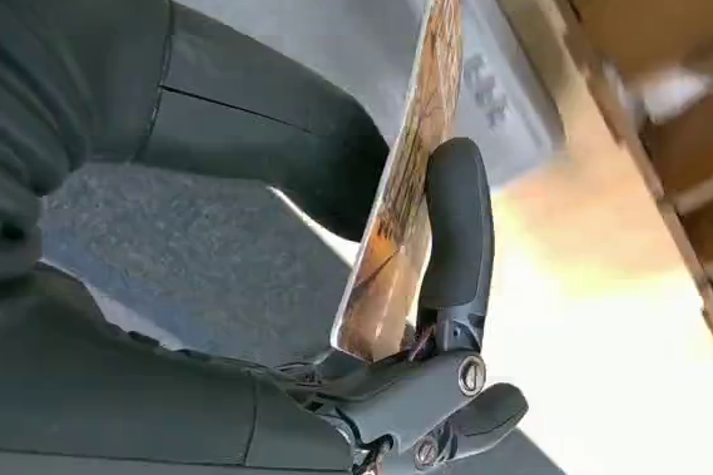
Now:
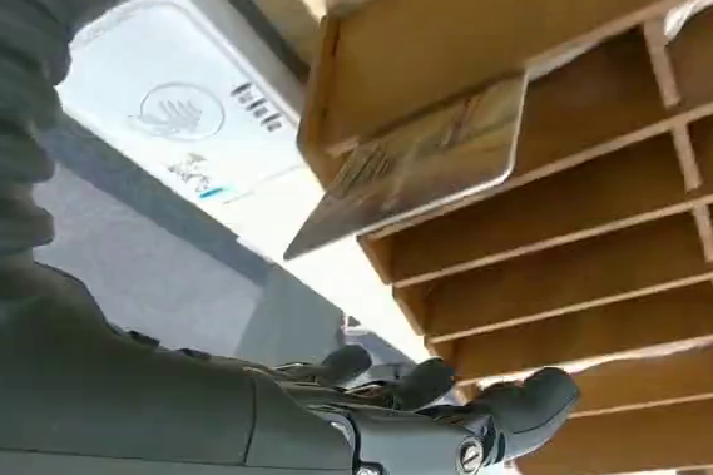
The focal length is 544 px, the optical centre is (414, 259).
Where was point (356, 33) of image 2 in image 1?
out of view
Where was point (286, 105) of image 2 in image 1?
[517, 87]
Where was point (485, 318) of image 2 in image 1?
out of view
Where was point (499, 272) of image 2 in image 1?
out of view
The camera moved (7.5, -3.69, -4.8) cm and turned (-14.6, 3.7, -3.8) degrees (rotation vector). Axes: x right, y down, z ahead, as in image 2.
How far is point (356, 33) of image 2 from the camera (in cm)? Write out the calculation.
Same point in image 1: out of view, so can't triangulate
Depth by eye ≈ 19.4 cm
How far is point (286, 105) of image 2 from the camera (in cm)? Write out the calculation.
Same point in image 1: (517, 87)
Lens distortion: small
Without the rotation = (517, 87) rotated by (14.6, -3.7, 3.8) degrees = (509, -72)
Disparity in x = 509 - 286 = 223 px
Pixels from centre = 509 - 414 = 95 px
Depth = (focal length × move right - pixels from centre × move ahead) / disparity = (544 × 7.5 - 95 × (-4.8)) / 223 = (4080 - (-456)) / 223 = 4536 / 223 = 20.3 cm
